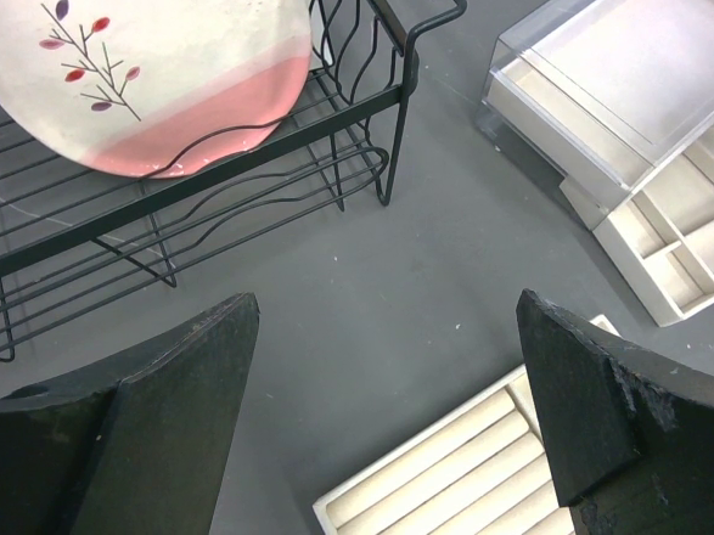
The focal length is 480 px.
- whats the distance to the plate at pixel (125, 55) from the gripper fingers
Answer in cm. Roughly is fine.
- I estimate 28 centimeters.
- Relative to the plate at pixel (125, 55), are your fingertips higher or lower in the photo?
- The fingertips are lower in the photo.
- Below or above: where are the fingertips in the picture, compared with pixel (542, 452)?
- The fingertips appear above pixel (542, 452) in the picture.
